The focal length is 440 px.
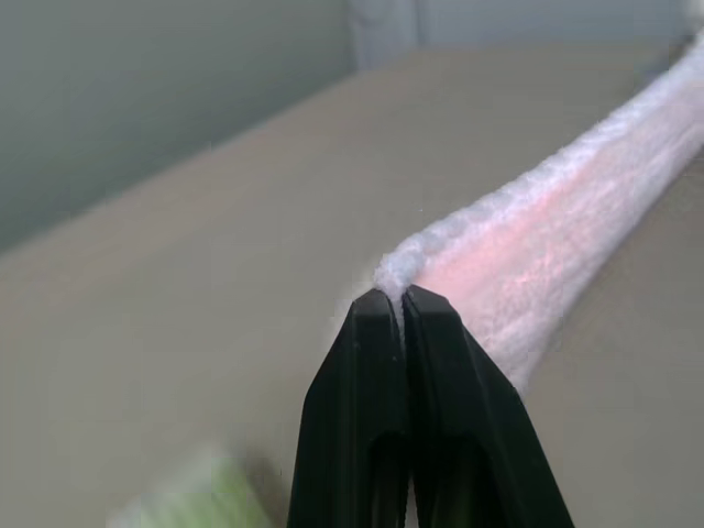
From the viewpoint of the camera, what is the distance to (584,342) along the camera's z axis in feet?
0.739

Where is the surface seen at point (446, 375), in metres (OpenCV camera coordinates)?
(0.014, 0.017, 0.066)

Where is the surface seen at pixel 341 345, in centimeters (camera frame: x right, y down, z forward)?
(-0.2, 1.4, 7.4)

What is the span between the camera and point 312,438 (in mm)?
62

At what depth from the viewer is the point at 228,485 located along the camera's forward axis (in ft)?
0.566

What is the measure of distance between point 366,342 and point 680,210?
322 mm

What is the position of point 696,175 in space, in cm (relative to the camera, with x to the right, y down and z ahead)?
(26.2, -6.9, 32.4)

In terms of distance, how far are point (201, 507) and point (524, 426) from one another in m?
0.149

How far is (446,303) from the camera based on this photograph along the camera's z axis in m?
0.085

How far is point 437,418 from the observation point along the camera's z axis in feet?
0.199

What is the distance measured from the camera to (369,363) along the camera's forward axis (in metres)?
0.068

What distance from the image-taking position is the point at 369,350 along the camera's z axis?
71 millimetres

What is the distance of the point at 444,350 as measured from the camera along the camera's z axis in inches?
2.77

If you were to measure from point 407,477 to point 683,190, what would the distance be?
35.3 centimetres

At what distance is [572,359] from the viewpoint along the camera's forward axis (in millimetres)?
220

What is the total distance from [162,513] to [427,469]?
149mm

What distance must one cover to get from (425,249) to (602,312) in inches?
6.83
